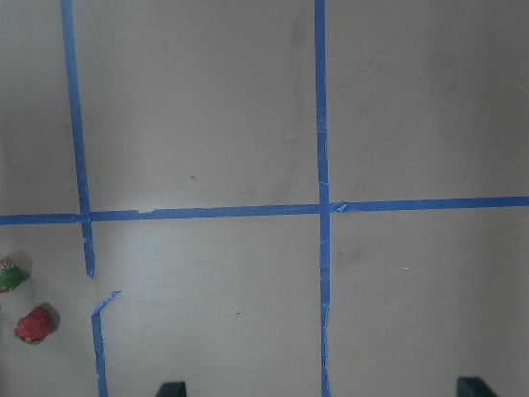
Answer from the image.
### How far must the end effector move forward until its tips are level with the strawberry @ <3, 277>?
The along-axis distance from the fingertips to the strawberry @ <3, 277> works out to 0.270 metres.

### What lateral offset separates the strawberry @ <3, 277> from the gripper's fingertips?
I need to move sideways to line up with the strawberry @ <3, 277>, and the move is 0.293 metres left.

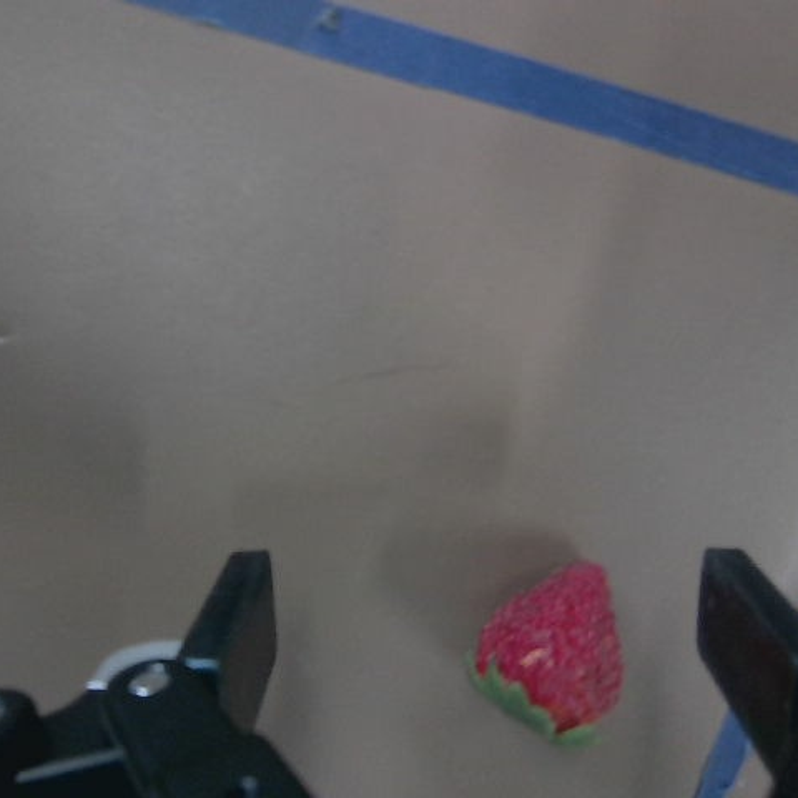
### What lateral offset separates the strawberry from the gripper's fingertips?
I need to move sideways to line up with the strawberry, and the move is 0.012 metres right.

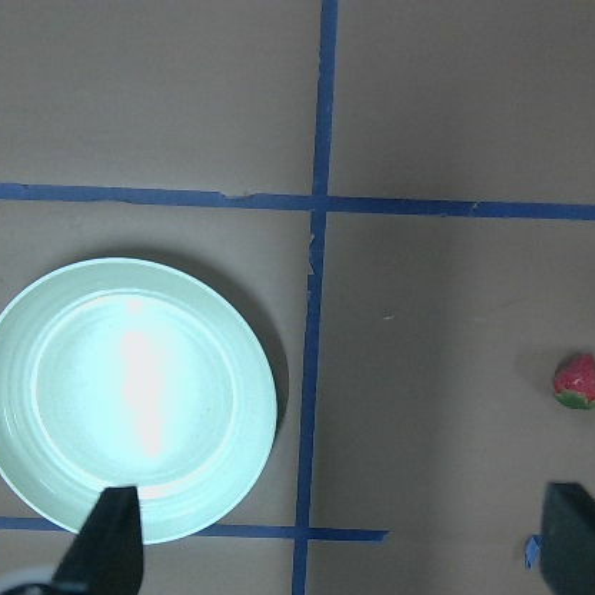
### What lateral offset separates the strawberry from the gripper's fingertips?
I need to move sideways to line up with the strawberry, and the move is 0.167 metres right.

